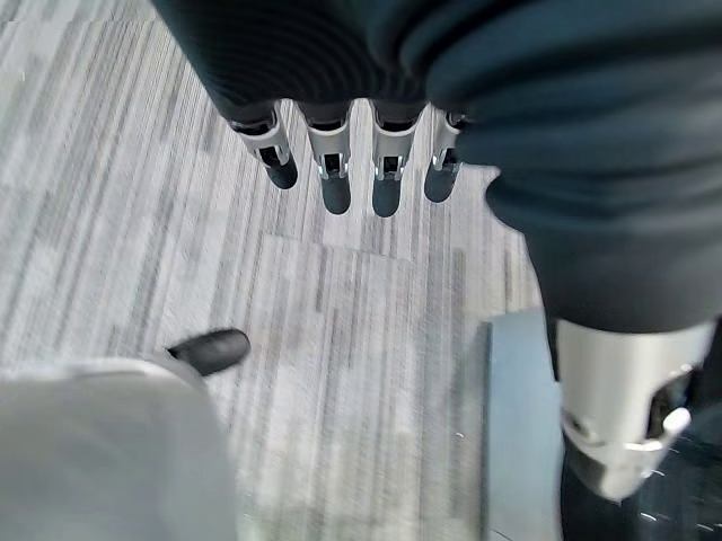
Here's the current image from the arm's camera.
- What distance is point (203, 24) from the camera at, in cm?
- 6.1 centimetres from the camera.
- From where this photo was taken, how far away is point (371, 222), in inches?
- It's about 28.3 inches away.
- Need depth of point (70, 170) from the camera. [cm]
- Depth: 57.5 centimetres.
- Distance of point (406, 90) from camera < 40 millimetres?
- No
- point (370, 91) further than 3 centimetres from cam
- Yes
